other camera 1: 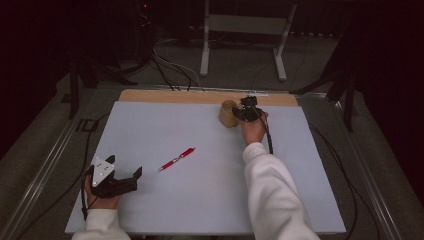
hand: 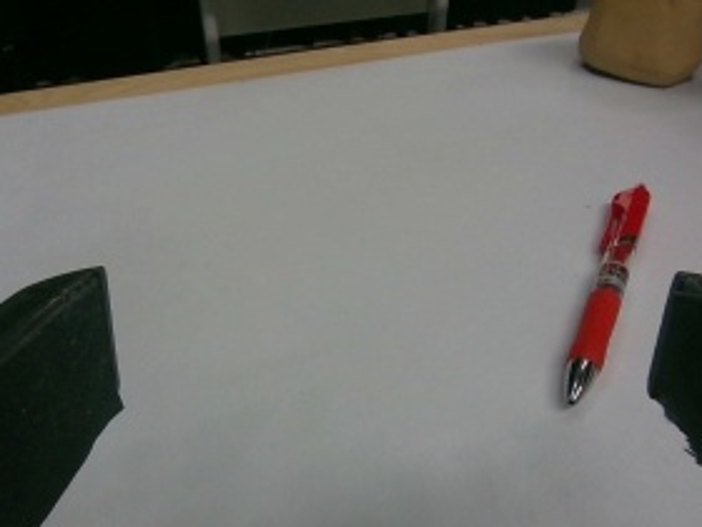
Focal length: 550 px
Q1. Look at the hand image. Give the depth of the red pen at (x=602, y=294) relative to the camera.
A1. Approximately 8.2 in

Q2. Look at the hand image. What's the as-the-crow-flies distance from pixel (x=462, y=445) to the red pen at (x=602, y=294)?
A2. Approximately 3.3 in

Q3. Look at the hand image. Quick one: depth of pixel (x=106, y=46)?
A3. Approximately 62.0 in

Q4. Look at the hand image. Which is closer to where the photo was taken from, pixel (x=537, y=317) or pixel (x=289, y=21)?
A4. Pixel (x=537, y=317)

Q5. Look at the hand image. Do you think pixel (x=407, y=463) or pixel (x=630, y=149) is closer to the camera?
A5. Pixel (x=407, y=463)

